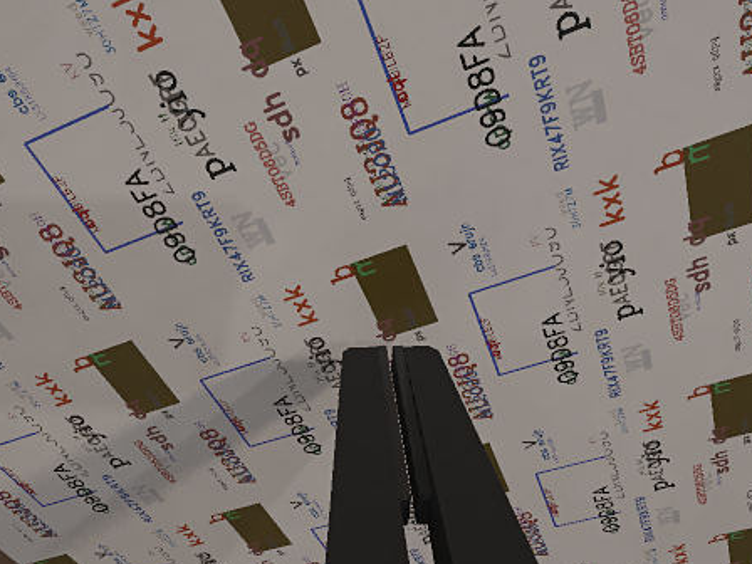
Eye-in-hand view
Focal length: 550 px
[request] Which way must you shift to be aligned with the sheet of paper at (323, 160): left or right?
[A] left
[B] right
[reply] A
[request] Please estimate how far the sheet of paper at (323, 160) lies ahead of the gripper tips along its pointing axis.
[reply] 8 millimeters
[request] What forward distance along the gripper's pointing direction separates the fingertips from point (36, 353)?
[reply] 9 millimeters
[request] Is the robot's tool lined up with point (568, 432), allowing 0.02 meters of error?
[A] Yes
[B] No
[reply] B
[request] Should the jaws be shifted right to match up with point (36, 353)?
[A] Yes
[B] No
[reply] B
